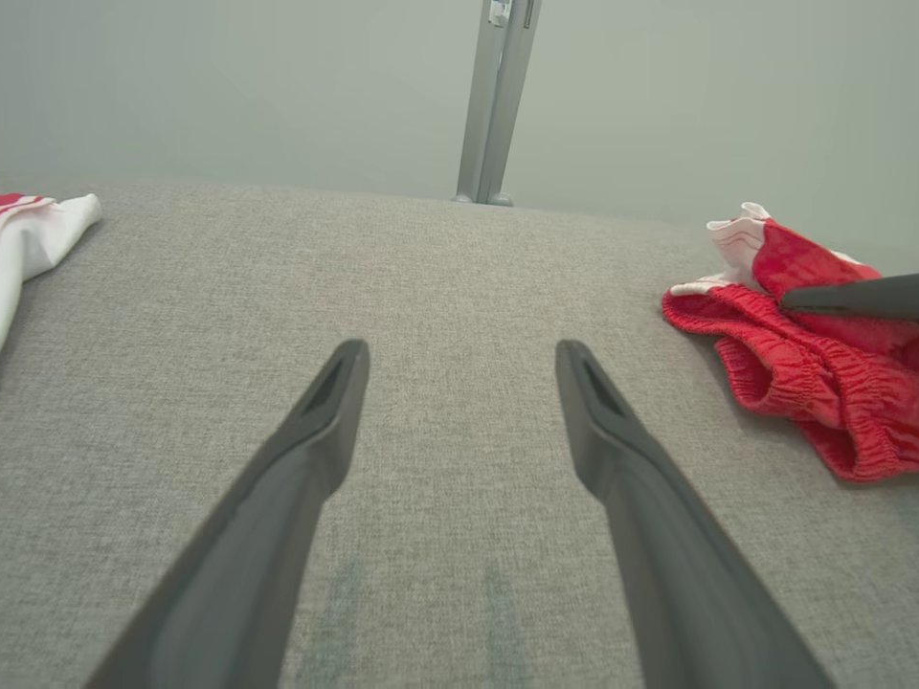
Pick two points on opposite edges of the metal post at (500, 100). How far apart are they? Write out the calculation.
True size ~ 7.0 cm
Edge pixels: (469, 95), (519, 103)
Size in the image = sqrt((519 - 469)**2 + (103 - 95)**2) = 51 px
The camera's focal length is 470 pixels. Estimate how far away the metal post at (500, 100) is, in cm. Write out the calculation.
Depth = focal length * true size / size in the image = 470 * 7.0 / 51 = 64.5 cm
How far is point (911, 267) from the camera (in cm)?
43.1
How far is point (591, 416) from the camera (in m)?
0.082
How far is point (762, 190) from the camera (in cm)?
76.0
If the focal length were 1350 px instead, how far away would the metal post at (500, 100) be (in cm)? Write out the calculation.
Depth = focal length * true size / size in the image = 1350 * 7.0 / 51 = 185.3 cm
